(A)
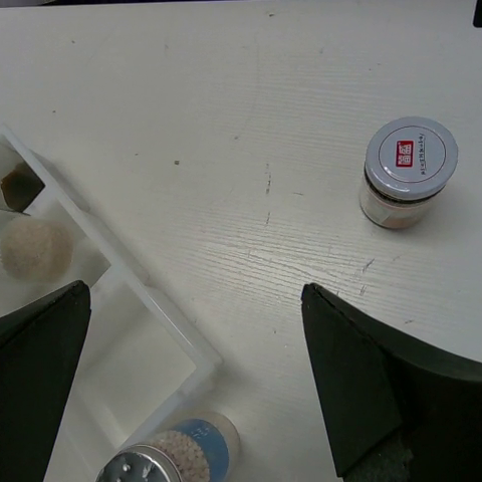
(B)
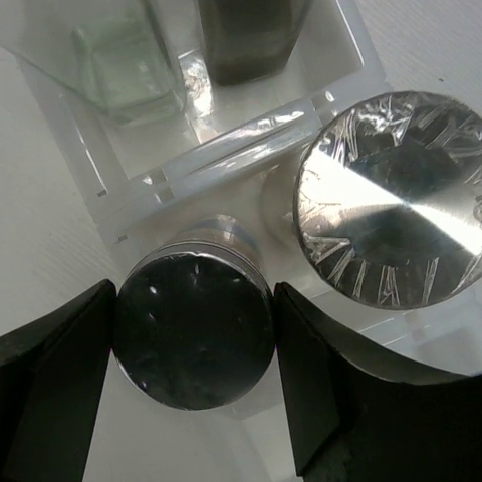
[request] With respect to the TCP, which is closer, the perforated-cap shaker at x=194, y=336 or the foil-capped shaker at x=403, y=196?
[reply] It's the perforated-cap shaker.
